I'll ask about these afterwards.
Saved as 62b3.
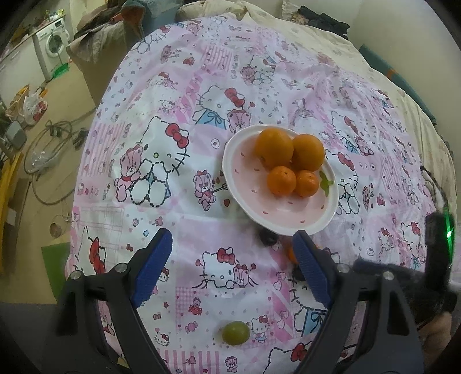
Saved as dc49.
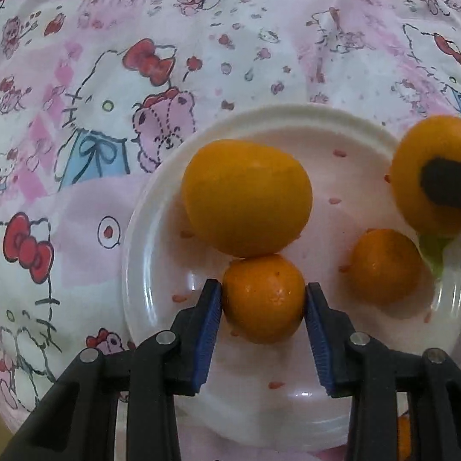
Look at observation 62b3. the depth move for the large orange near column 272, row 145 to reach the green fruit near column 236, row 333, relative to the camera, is closer
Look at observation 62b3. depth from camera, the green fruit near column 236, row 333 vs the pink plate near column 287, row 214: closer
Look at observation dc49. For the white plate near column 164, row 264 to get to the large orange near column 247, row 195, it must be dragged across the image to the right.
